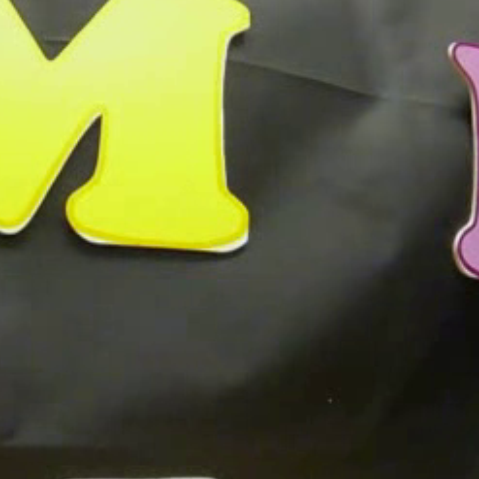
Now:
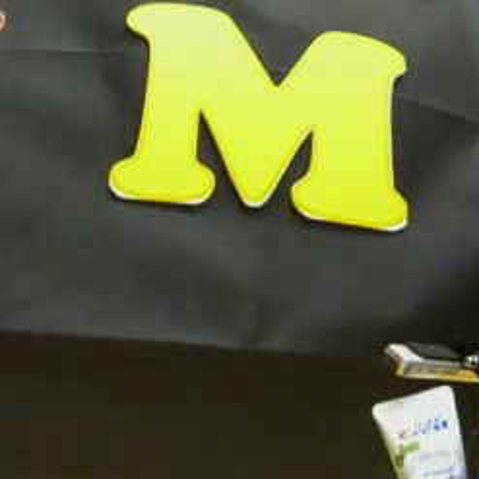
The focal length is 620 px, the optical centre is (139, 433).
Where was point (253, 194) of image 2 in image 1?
[8, 216]
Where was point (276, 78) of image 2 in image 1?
[50, 49]
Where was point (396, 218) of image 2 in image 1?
[231, 232]
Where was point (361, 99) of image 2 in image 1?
[179, 67]
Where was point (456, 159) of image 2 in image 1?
[330, 144]
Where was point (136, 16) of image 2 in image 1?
out of view
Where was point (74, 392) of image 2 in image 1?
out of view
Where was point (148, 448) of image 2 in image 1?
out of view
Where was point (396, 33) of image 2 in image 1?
out of view
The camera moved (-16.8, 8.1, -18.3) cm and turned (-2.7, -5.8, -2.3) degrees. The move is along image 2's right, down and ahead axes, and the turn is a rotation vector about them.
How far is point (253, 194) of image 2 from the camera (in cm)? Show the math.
Match in image 1: (8, 216)
Lens distortion: too large to triangulate
Depth by eye ≈ 60.7 cm
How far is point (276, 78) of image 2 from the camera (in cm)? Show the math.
Match in image 1: (50, 49)
Lens distortion: too large to triangulate
Depth by eye ≈ 58.7 cm
